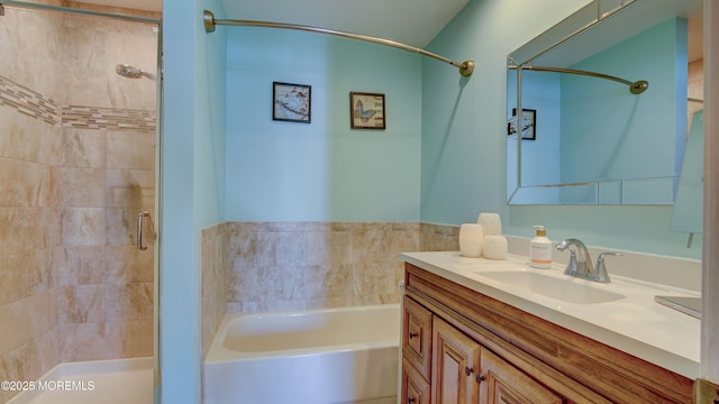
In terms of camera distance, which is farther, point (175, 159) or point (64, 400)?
point (64, 400)

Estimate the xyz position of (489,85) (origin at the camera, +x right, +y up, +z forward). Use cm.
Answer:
(72, 64, 176)

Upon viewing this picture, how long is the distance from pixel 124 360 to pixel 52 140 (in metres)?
1.53

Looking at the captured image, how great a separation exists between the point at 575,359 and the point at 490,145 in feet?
4.26

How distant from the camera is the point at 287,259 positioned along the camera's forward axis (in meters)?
2.28

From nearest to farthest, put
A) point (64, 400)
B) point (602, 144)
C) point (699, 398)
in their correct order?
point (699, 398), point (602, 144), point (64, 400)

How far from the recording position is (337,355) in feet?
5.41

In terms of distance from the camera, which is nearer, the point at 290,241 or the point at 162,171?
the point at 162,171

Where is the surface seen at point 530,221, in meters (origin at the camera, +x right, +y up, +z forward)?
(0.79, -0.09, 1.47)

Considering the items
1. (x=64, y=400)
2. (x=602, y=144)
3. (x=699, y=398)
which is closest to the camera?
(x=699, y=398)

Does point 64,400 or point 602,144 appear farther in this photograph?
point 64,400

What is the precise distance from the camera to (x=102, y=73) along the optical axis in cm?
216

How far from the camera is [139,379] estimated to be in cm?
214

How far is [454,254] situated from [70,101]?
2.61 meters

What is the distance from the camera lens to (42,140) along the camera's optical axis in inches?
75.6

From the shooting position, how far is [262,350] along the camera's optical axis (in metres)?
2.08

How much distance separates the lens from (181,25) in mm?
1299

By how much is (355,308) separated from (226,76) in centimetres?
188

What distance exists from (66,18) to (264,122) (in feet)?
4.56

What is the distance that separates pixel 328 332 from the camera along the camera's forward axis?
2273 millimetres

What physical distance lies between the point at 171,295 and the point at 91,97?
5.67 feet

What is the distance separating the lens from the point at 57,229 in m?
2.06

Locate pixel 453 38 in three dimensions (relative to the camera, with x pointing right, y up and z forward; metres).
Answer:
(0.62, 1.09, 2.11)
